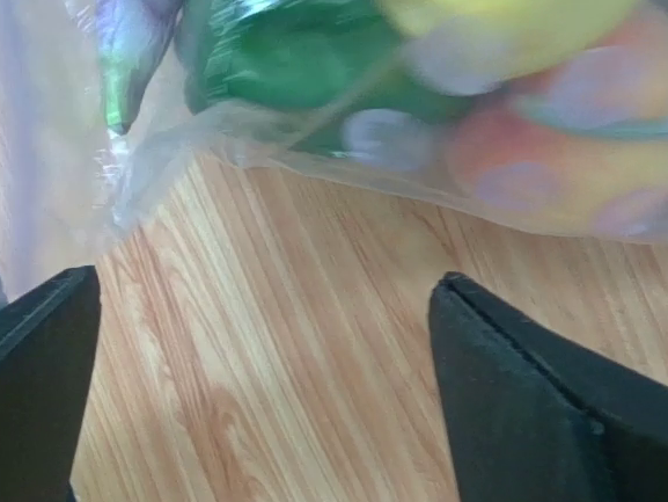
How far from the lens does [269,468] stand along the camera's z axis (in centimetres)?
31.5

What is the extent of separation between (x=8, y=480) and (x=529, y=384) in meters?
0.070

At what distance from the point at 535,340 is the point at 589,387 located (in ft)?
0.061

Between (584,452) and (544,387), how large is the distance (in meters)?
0.012

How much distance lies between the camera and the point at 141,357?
12.55 inches

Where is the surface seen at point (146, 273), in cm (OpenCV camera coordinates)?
(-8.2, 0.9, 32.0)

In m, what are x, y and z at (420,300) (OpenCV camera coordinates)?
(0.035, 0.020, 0.315)

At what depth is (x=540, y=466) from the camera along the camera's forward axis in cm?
9.5

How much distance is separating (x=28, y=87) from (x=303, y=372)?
0.177 metres

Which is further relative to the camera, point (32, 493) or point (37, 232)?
point (37, 232)

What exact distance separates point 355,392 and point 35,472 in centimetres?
21.3

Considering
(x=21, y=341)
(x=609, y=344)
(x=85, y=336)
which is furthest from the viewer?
(x=609, y=344)

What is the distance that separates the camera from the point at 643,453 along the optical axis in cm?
7.0

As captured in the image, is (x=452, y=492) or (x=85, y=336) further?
(x=452, y=492)

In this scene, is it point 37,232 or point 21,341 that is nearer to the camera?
point 21,341

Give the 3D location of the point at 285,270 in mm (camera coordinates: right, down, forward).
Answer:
(-21, 8, 318)

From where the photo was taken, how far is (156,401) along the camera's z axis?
1.043 ft

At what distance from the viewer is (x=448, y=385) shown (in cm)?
14.4

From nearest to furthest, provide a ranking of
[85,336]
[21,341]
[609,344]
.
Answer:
[21,341] < [85,336] < [609,344]

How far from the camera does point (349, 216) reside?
12.49 inches

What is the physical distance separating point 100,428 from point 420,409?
13.6 centimetres

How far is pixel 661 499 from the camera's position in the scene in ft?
0.219

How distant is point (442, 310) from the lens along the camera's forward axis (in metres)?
0.145
